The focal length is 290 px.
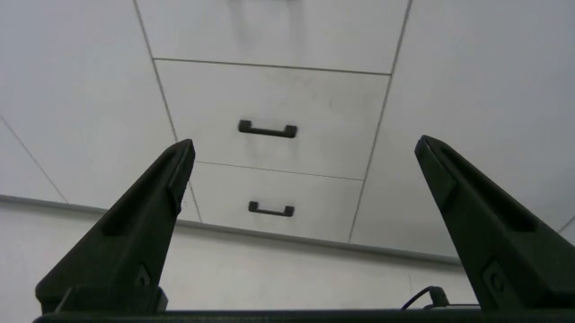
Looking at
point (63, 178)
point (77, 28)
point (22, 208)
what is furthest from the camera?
point (22, 208)

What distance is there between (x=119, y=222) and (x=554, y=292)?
11.1 centimetres

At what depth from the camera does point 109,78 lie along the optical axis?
1.638ft

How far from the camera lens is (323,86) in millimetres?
447

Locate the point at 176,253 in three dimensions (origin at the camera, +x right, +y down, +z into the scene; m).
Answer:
(-0.291, 0.226, 0.768)

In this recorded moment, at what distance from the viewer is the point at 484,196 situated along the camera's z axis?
0.097 m

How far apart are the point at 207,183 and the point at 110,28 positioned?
0.321m

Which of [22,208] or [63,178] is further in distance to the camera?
[22,208]

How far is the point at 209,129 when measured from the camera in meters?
0.535

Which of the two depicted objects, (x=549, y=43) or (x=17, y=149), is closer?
(x=549, y=43)

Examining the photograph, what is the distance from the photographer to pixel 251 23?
0.405 m

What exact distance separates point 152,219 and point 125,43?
18.49 inches

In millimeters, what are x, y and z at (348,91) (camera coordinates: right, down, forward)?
(90, -113, 446)

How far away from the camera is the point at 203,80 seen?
1.549ft

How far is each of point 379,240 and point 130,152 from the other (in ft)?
1.863

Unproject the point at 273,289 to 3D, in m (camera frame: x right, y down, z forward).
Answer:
(-0.035, 0.293, 0.707)

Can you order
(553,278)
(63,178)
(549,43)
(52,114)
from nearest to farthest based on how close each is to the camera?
(553,278)
(549,43)
(52,114)
(63,178)

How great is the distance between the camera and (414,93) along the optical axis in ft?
1.421

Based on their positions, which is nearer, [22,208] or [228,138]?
[228,138]

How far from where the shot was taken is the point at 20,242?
31.52 inches

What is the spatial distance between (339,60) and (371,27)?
0.059m

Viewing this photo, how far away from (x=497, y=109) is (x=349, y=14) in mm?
258

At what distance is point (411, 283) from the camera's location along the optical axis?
0.722 meters
